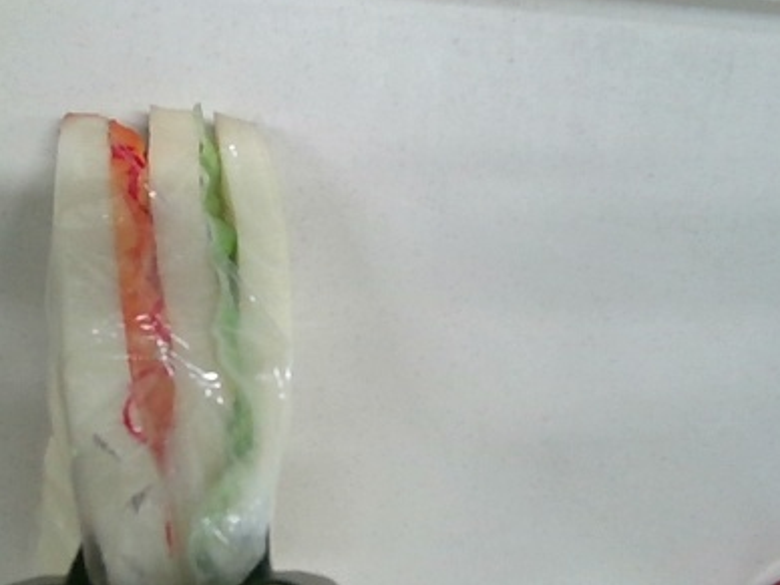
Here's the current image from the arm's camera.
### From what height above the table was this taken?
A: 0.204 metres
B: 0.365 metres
A

